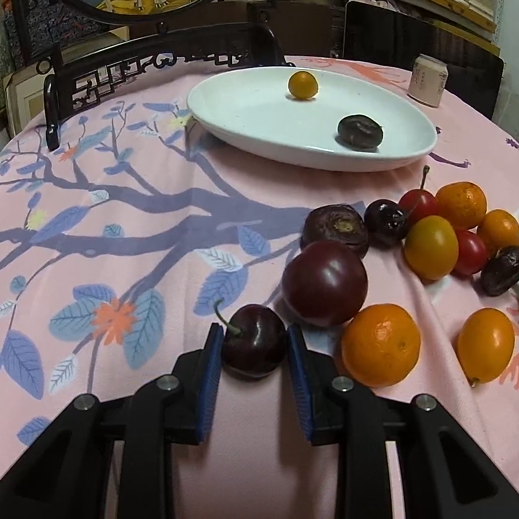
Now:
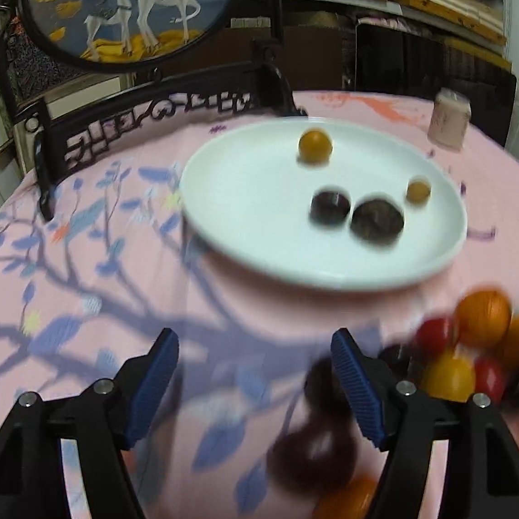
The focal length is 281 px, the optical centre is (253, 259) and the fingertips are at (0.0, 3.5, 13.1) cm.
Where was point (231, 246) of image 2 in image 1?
[234, 132]
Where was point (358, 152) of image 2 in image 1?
[341, 90]
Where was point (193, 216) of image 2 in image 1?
[200, 117]
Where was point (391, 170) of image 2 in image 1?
[371, 106]
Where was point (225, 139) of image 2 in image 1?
[224, 75]
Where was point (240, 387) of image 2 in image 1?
[241, 241]
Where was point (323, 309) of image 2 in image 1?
[314, 189]
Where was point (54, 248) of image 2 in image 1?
[61, 165]
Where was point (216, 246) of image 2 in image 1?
[221, 134]
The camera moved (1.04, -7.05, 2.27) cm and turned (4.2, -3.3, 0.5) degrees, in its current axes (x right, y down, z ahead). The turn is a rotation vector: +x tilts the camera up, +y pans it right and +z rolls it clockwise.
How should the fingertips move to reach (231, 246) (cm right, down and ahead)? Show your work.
Same point in image 1: (234, 132)
Lens distortion: too large to triangulate
Depth by eye: about 16.5 cm
Right of the camera = (x - centre x) * depth / focal length = (231 - 253) * 16.5 / 281 = -1.3 cm
Down from the camera = (y - centre y) * depth / focal length = (246 - 259) * 16.5 / 281 = -0.8 cm
From the fingertips = (right, down, depth) - fingertips = (-1.3, -0.8, 16.5) - (0.0, 3.5, 13.1) = (-1.3, -4.3, 3.4) cm
If I closed now, would that point be between the fingertips? no
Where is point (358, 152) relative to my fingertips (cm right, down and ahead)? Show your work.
Same point in image 1: (341, 90)
Lens distortion: too large to triangulate
Depth by eye: about 29.6 cm
Right of the camera: about 12.4 cm
Down from the camera: about -12.6 cm
From the fingertips = (right, down, depth) - fingertips = (12.4, -12.6, 29.6) - (0.0, 3.5, 13.1) = (12.4, -16.1, 16.5) cm
If I closed now, would that point be between the fingertips? no
